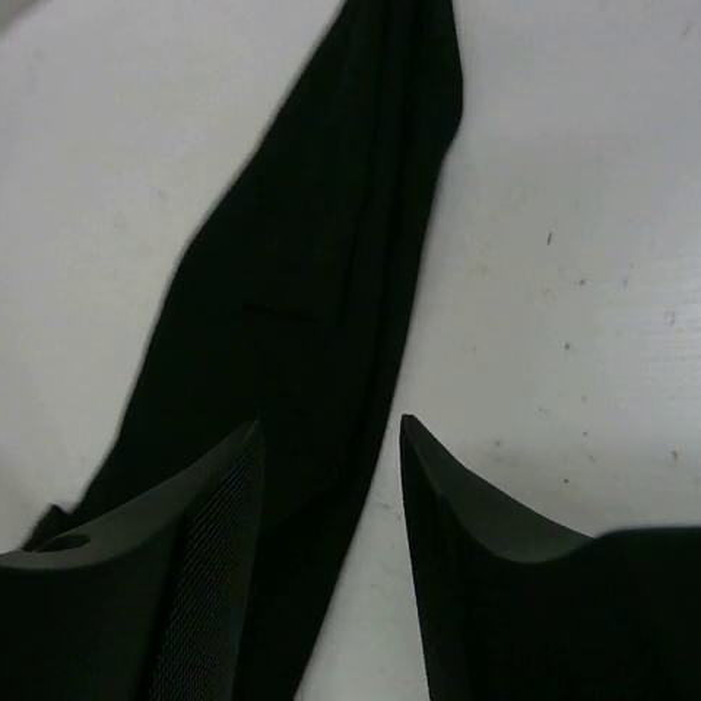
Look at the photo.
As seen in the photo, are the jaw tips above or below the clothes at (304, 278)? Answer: below
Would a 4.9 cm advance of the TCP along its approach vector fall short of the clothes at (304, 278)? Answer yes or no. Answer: yes
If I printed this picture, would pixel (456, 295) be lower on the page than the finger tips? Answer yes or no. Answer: no
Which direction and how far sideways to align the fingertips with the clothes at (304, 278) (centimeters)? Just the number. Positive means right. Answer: -1.5
